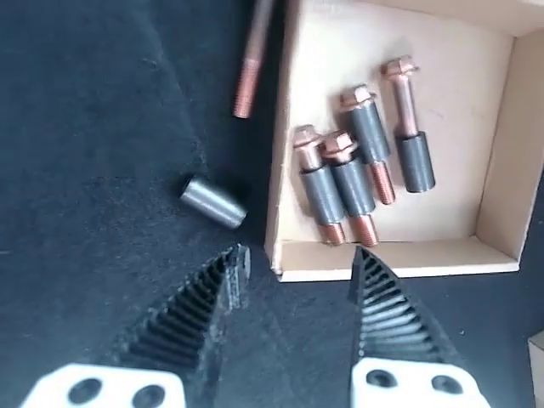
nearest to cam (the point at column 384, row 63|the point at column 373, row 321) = the point at column 373, row 321
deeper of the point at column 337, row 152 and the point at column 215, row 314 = the point at column 337, row 152
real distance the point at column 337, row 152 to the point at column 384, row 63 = 6.9cm
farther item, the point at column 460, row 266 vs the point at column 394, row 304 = the point at column 460, row 266
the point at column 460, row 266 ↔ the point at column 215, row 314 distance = 21.0cm
